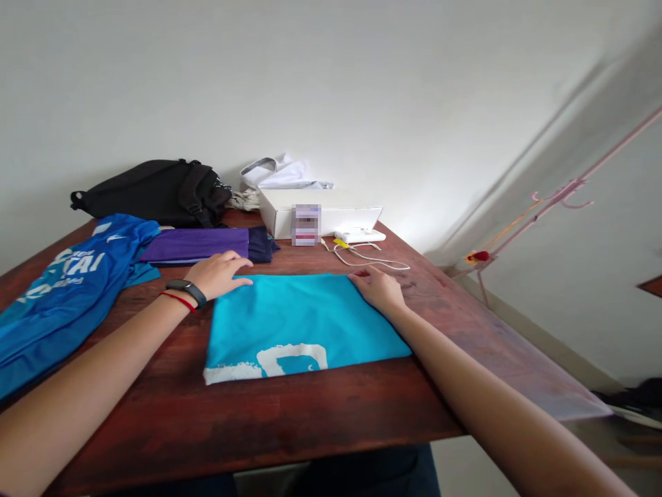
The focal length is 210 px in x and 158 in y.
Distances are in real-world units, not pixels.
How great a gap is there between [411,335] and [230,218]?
69.4 centimetres

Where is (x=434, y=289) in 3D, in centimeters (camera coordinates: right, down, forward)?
(23.2, 12.5, 56.2)

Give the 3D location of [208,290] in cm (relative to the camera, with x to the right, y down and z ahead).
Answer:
(-19.1, 8.7, 30.1)

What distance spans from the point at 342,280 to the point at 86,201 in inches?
30.11

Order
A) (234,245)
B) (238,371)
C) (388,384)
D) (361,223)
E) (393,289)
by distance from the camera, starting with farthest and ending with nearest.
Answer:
(361,223)
(234,245)
(393,289)
(388,384)
(238,371)

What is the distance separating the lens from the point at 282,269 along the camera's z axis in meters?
0.50

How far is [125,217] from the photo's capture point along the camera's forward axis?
46.5 centimetres

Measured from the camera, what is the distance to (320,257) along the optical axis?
58.2 cm

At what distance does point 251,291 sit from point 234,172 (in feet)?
2.60

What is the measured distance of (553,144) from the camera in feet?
3.84

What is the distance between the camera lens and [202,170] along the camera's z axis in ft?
2.31

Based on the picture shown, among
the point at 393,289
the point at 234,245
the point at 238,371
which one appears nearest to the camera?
the point at 238,371

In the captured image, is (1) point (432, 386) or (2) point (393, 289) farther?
(2) point (393, 289)

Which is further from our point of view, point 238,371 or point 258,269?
point 258,269

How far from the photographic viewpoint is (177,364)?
27.7 cm

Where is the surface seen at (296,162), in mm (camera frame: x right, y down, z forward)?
(-144, -468, 862)

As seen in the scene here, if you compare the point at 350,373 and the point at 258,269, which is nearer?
the point at 350,373

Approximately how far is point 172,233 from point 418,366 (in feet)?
2.09

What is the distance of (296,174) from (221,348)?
2.677ft

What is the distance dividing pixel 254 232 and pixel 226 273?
0.28 metres

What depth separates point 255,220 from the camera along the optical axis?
2.438 feet

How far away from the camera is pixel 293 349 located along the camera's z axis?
0.33m

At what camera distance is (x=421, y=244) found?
1.61 metres
